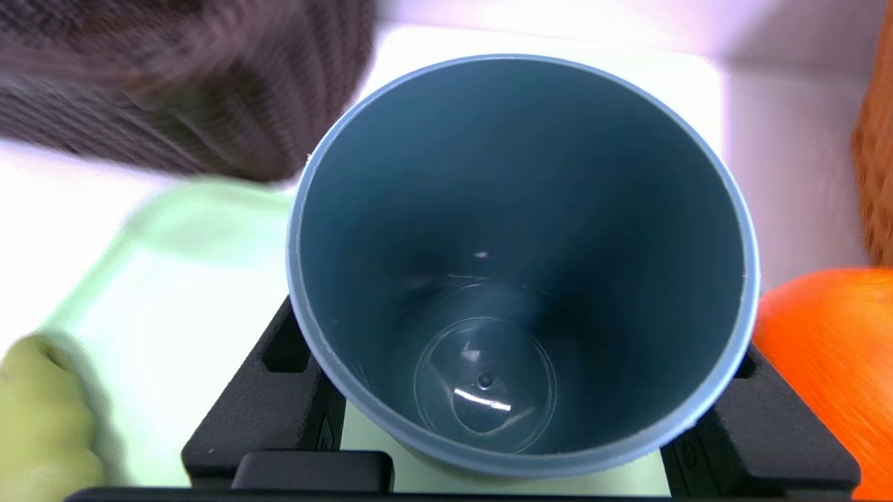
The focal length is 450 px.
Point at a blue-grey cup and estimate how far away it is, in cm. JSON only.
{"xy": [525, 269], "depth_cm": 14.5}
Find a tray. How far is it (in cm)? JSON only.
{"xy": [159, 321], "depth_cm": 19.9}
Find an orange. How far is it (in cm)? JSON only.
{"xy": [823, 333], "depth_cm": 10.8}
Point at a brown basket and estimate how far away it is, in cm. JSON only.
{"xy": [178, 86], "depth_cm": 13.9}
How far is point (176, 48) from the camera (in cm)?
13.8
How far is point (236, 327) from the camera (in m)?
0.20
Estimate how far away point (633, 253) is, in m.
0.10
